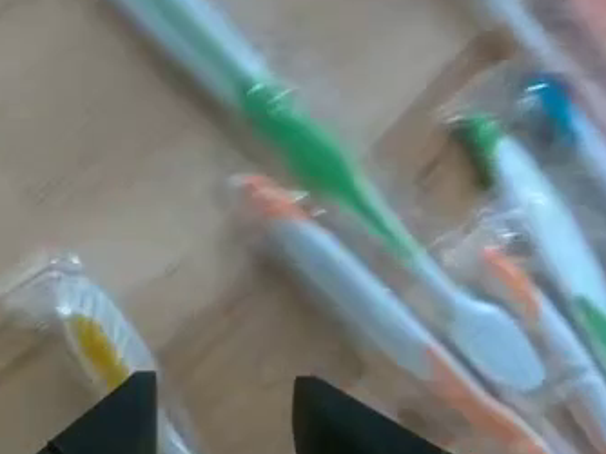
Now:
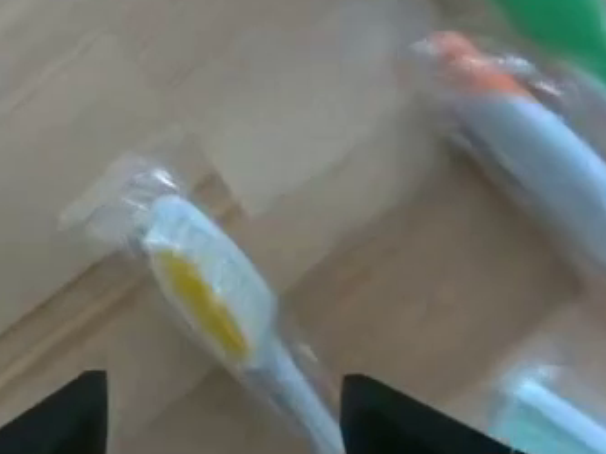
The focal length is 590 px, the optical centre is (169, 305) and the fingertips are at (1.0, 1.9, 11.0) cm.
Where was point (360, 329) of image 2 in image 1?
[208, 398]
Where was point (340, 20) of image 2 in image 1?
[173, 158]
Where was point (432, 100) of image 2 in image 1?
[243, 220]
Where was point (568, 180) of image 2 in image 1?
[346, 281]
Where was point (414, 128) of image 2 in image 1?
[230, 240]
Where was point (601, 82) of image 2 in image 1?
[356, 215]
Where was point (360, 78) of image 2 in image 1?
[186, 202]
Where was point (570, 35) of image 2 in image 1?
[332, 181]
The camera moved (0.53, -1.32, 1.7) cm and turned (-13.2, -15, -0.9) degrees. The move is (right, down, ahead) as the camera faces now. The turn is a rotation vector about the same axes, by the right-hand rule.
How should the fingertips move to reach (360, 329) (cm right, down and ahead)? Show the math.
Same point in image 1: (208, 398)
Lens distortion: small
Corrected for the turn = (208, 398) rotated by (13.2, 15, 0.9) degrees = (369, 264)
Parallax in y = 264 - 329 = -65 px
Pixels from centre = 264 - 305 = -41 px
Depth = (focal length * move down - pixels from centre * move ahead) / parallax = (590 * (-1.32) - (-41) * 1.7) / (-65) = (-778.8 - (-69.7)) / (-65) = -709.1 / (-65) = 10.9 cm
Right of the camera = (x - centre x) * depth / focal length = (360 - 169) * 10.9 / 590 = 3.5 cm
Down from the camera = (y - centre y) * depth / focal length = (329 - 305) * 10.9 / 590 = 0.4 cm
From the fingertips = (right, down, depth) - fingertips = (3.5, 0.4, 10.9) - (1.0, 1.9, 11.0) = (2.5, -1.5, -0.1) cm
Is that point where the fingertips would close? maybe
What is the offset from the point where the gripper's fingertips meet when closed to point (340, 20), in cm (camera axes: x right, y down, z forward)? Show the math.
Same point in image 1: (173, 158)
Lens distortion: small, but the point shifts too little to triangulate reliably
Estimated depth ≈ 10.3 cm
Right of the camera = (x - centre x) * depth / focal length = (340 - 169) * 10.3 / 590 = 3.0 cm
Down from the camera = (y - centre y) * depth / focal length = (20 - 305) * 10.3 / 590 = -5.0 cm
From the fingertips = (right, down, depth) - fingertips = (3.0, -5.0, 10.3) - (1.0, 1.9, 11.0) = (2.0, -6.9, -0.7) cm
Is that point where the fingertips would close? no
